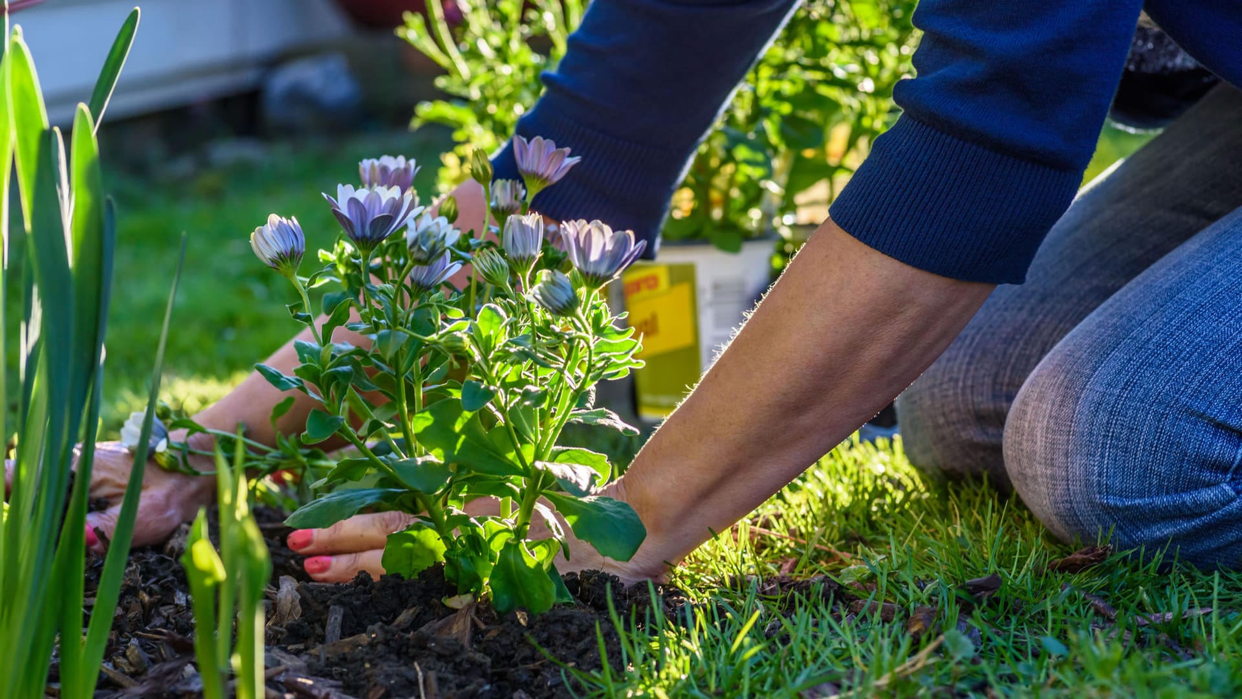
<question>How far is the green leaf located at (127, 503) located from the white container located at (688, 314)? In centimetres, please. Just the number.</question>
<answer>73.8</answer>
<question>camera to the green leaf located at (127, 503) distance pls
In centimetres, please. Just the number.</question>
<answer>76.3</answer>
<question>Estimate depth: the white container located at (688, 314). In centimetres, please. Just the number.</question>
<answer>143.8</answer>
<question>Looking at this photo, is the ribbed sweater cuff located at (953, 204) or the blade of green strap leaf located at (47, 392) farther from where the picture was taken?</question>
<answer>ribbed sweater cuff</answer>
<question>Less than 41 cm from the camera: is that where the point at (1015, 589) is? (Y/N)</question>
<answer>N</answer>
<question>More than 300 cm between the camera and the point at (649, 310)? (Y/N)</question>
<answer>N</answer>
